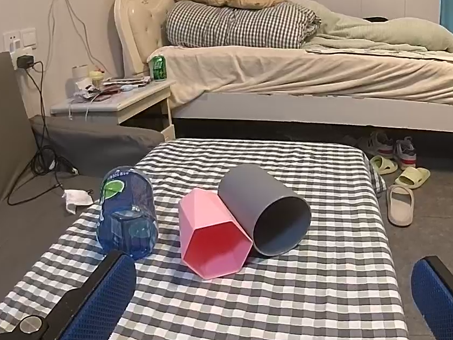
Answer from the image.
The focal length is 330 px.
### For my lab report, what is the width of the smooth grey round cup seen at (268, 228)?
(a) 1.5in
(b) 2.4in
b

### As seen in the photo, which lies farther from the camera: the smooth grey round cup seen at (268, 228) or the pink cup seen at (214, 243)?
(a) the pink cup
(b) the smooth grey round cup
b

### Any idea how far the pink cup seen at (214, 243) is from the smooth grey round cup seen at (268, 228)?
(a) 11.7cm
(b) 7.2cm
b

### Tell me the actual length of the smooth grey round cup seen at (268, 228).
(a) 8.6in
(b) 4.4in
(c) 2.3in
b

